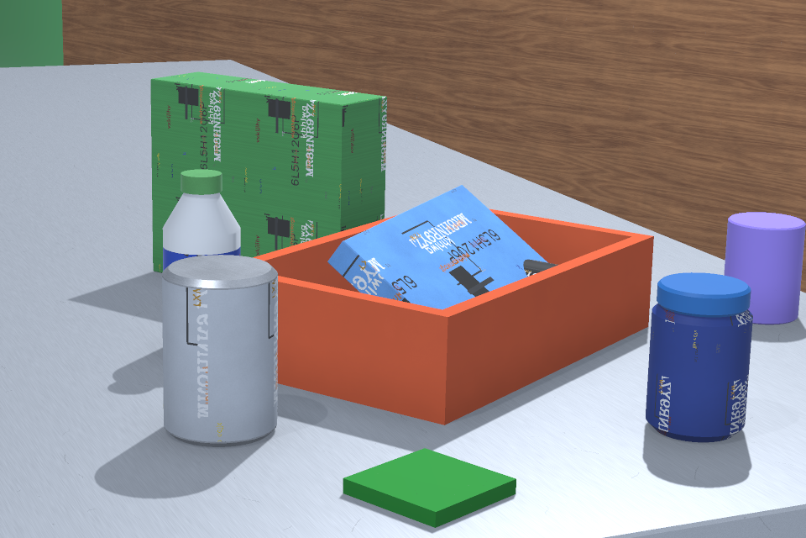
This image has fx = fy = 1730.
The depth of the surface at (681, 424) is one hundred thirteen centimetres.
Looking through the camera, the box at (269, 155) is about one hundred forty-three centimetres away.
In camera coordinates, the can at (220, 350) has a depth of one hundred nine centimetres.
In camera coordinates, the tile at (429, 487) has a depth of one hundred two centimetres.
The surface at (408, 263) sits one hundred twenty-six centimetres from the camera.
Of the surface at (477, 301) and the surface at (544, 155), the camera is farther from the surface at (544, 155).
The z-distance from the camera to the surface at (612, 134) is five hundred ten centimetres.
